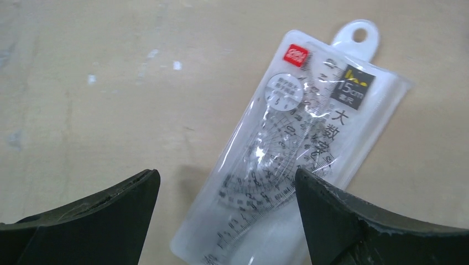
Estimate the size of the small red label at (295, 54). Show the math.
Real size ≈ 1.4 cm
Opposite edges: (287, 50), (305, 59)
Apparent size = √((305 − 287)² + (59 − 50)²) = 20 px
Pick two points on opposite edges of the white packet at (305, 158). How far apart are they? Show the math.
Real size ≈ 8.0 cm
Opposite edges: (241, 119), (347, 184)
Apparent size = √((347 − 241)² + (184 − 119)²) = 124 px
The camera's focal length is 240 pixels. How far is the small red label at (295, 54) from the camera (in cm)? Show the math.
Distance from the camera = focal length × real size / apparent size = 240 × 1.4 / 20 = 16.8 cm
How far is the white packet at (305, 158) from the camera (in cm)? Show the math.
Distance from the camera = focal length × real size / apparent size = 240 × 8.0 / 124 = 15.5 cm
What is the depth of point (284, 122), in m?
0.158
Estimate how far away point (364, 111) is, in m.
0.149
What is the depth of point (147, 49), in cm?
17.6
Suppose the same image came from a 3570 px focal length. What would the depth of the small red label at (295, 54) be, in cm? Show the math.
Distance from the camera = focal length × real size / apparent size = 3570 × 1.4 / 20 = 249.9 cm
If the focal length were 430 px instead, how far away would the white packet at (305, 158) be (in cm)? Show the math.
Distance from the camera = focal length × real size / apparent size = 430 × 8.0 / 124 = 27.7 cm
